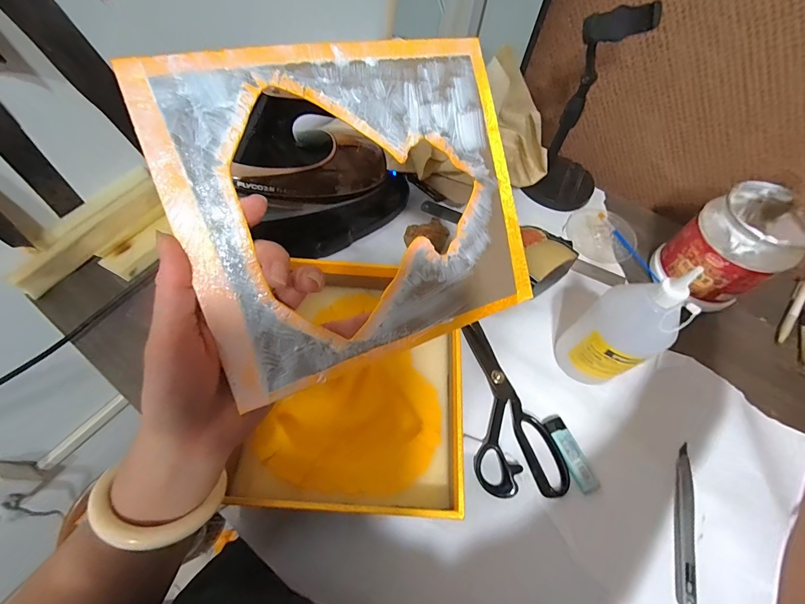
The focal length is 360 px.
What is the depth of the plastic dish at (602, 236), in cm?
56.5
